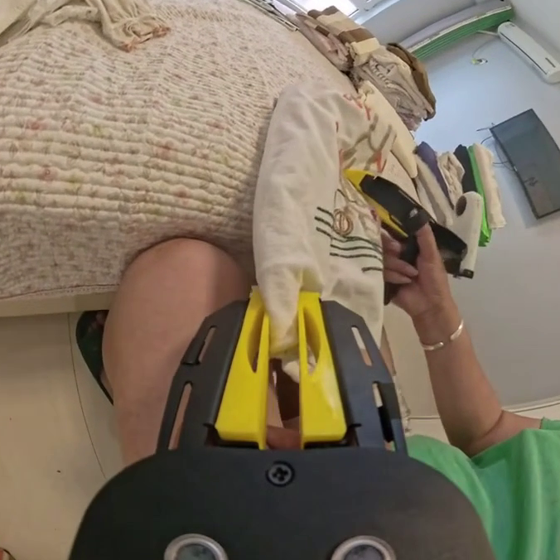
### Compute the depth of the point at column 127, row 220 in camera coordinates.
17.7 cm.

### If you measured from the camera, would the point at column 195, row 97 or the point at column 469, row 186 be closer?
The point at column 195, row 97.

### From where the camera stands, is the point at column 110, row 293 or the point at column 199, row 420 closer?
The point at column 199, row 420.

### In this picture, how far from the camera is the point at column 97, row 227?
16.5 cm.

